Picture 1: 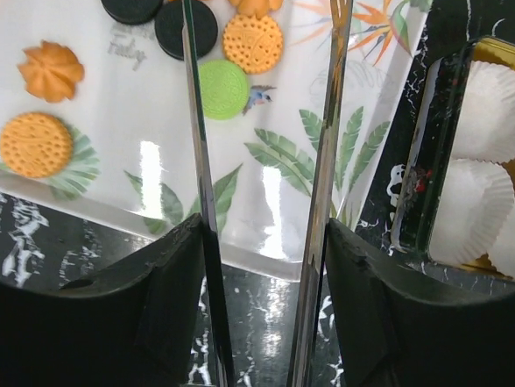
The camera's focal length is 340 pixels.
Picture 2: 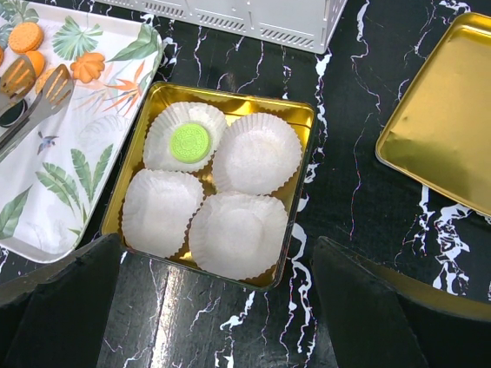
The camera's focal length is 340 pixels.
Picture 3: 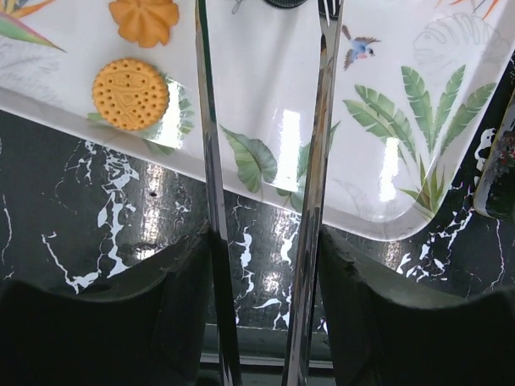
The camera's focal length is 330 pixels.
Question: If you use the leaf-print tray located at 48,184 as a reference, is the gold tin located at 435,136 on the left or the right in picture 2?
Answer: right

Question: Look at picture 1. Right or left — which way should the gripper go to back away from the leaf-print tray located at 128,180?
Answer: right

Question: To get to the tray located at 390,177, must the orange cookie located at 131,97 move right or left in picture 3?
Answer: right

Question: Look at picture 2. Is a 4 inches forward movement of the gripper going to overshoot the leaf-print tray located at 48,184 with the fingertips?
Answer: No.

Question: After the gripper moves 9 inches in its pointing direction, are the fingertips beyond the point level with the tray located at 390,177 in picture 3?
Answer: Yes.

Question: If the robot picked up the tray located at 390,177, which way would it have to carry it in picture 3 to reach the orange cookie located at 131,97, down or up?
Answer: up

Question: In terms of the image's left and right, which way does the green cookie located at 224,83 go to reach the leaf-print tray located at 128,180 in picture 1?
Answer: left

